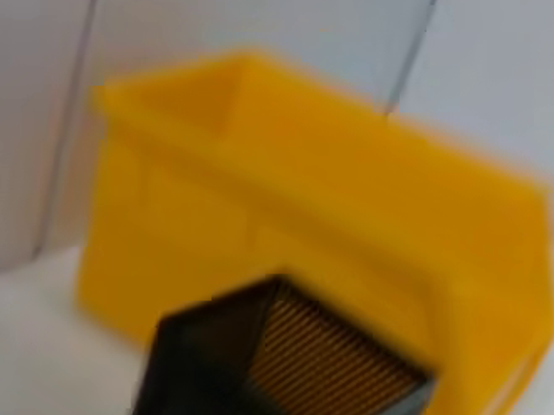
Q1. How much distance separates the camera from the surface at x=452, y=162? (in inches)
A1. 21.0

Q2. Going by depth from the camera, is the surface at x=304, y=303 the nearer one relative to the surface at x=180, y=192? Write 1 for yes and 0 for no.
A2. 1

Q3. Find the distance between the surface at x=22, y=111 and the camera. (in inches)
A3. 19.5

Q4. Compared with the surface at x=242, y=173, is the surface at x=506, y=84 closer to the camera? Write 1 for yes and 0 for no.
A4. 0

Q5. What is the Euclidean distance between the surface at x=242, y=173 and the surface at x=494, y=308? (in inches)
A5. 6.8

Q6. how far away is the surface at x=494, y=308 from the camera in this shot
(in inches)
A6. 21.1

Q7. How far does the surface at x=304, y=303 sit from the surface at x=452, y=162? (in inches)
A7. 7.0

